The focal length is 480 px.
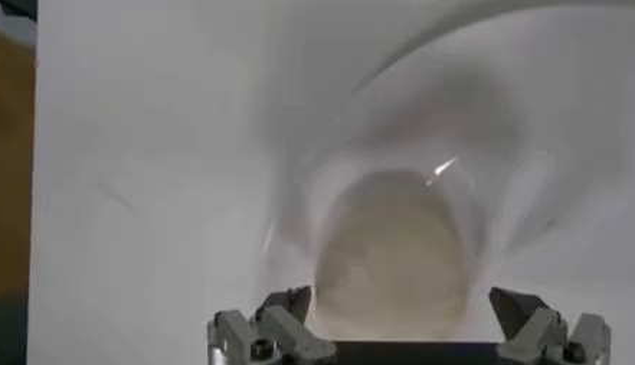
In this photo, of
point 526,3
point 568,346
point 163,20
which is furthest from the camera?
point 163,20

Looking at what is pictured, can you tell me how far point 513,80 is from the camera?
22.5cm

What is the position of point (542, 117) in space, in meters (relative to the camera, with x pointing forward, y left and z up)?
(0.229, -0.113, 0.033)

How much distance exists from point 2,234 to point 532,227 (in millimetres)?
1297

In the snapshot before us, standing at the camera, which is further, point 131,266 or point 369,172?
point 131,266

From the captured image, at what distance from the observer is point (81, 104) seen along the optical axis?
280 mm

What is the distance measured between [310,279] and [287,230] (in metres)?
0.032

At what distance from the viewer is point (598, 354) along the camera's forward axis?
14.0 cm

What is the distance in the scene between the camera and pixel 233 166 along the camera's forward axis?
26.8 cm

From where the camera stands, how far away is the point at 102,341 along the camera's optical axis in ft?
0.954

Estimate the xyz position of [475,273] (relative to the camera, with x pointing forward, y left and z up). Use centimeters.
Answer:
(24.7, -8.5, -4.9)

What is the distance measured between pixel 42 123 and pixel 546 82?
27.1cm

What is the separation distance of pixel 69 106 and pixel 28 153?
3.420 ft

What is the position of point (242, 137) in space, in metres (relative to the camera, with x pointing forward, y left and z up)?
(0.266, 0.039, 0.024)

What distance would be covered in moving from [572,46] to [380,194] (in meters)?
0.118

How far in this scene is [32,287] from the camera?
29.5cm

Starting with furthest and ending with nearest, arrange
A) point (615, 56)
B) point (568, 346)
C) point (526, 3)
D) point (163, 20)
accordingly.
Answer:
point (163, 20) > point (526, 3) > point (615, 56) > point (568, 346)

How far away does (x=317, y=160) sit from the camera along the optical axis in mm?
235

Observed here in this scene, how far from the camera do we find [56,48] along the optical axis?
280 mm

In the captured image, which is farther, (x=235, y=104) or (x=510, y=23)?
(x=235, y=104)

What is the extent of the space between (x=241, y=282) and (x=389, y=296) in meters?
0.083

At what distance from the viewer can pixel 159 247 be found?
28.0 cm
